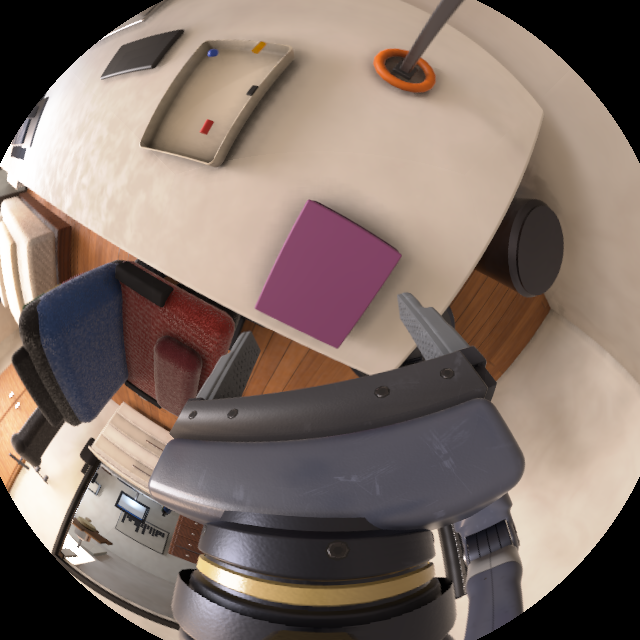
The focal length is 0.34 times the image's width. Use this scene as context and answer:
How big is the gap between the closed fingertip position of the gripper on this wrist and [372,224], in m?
0.182

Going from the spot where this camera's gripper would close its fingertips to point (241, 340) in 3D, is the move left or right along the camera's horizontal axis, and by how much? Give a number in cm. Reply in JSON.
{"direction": "left", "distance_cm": 6.0}

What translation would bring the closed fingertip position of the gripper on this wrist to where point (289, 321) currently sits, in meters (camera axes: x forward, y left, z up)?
(0.127, 0.044, 0.002)

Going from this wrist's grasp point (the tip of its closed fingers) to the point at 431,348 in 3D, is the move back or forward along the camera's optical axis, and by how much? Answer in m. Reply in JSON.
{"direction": "back", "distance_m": 0.063}

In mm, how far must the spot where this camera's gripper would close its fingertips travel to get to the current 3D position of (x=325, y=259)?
115

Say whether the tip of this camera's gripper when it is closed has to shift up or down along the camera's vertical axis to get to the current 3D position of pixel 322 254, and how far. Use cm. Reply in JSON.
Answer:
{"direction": "up", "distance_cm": 8.0}

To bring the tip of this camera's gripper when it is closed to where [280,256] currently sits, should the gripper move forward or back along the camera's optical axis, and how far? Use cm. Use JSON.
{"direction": "forward", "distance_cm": 8.8}

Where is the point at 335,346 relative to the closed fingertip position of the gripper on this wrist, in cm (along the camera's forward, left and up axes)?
(14.3, -1.9, -3.4)

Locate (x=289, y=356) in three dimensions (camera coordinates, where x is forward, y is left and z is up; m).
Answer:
(1.331, 0.192, -0.230)

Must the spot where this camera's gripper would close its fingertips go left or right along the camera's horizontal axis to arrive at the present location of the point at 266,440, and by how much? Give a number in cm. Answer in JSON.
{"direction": "left", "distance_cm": 1.9}

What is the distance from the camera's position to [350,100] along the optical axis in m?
0.178

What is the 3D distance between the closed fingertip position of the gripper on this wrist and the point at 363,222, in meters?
0.179

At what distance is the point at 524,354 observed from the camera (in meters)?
1.254

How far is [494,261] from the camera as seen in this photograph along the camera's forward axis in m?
0.553

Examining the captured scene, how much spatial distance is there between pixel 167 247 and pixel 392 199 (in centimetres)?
35.1

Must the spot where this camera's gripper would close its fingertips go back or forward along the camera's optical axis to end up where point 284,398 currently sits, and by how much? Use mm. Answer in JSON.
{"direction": "back", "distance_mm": 89}

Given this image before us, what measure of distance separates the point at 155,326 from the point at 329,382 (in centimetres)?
113.9

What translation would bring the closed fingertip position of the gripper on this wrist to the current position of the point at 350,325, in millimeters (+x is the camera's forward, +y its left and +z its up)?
(127, -37, -4)

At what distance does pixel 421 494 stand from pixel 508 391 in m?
2.112

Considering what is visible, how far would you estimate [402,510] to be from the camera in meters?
0.028
